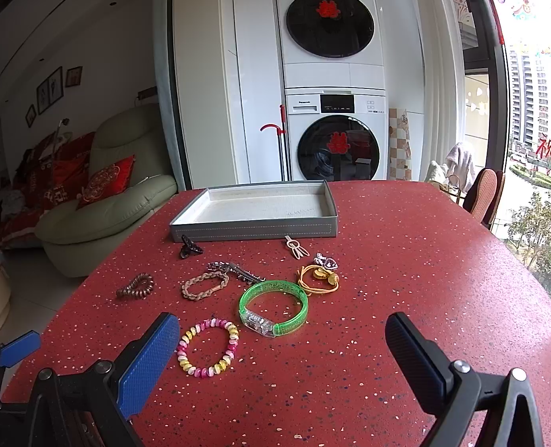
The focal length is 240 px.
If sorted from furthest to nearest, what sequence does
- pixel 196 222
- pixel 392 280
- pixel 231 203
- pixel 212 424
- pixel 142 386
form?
pixel 231 203 > pixel 196 222 > pixel 392 280 > pixel 212 424 > pixel 142 386

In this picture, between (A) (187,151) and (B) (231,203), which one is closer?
(B) (231,203)

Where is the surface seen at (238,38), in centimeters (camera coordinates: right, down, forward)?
(-22.6, -112.7, 115.4)

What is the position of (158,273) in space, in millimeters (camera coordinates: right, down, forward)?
(-180, 74, 341)

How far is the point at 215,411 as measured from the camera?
15.1 cm

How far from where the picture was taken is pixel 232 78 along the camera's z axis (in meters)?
1.147

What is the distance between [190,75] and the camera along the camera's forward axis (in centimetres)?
100.7

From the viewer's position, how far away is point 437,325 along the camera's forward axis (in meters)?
0.200

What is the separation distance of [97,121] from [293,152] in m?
2.149

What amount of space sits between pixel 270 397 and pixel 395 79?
1.753 meters

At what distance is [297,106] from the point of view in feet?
4.237

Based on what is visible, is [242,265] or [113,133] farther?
[113,133]

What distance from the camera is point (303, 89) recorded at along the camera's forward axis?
1.243 m

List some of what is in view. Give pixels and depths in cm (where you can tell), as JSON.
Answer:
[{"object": "brown coil tie", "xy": [136, 284]}, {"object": "green bangle", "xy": [274, 305]}, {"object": "grey tray", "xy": [256, 230], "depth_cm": 39.4}, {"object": "braided bracelet", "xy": [205, 286]}, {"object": "pink-yellow bead bracelet", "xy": [207, 352]}, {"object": "wicker chair", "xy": [482, 196], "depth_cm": 68.4}]

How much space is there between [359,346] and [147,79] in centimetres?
244.5

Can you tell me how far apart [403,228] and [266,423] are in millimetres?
376

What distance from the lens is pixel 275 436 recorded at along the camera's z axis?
0.426ft

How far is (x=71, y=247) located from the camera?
1024 millimetres
